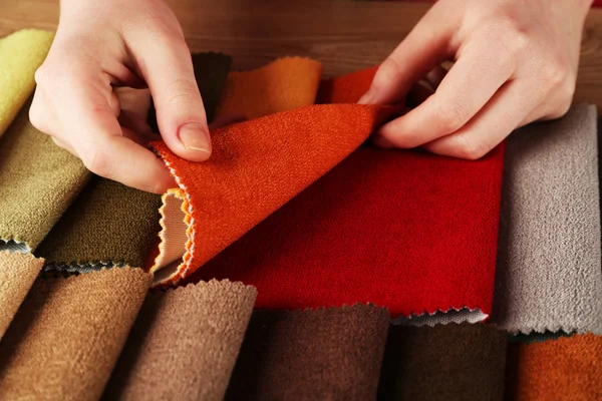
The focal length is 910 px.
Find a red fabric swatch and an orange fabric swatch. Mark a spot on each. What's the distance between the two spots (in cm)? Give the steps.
Red fabric swatch: at (377, 233), depth ≈ 47.3 cm
Orange fabric swatch: at (260, 172), depth ≈ 45.0 cm
Offset in the image plane ≈ 6.7 cm
Depth offset = 47.3 - 45.0 = 2.3 cm
Distance = √(offset in the image plane² + depth offset²) = √(6.7² + 2.3²) = 7.1 cm
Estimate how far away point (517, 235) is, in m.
0.485
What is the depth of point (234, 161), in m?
0.446
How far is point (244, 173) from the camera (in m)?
0.445
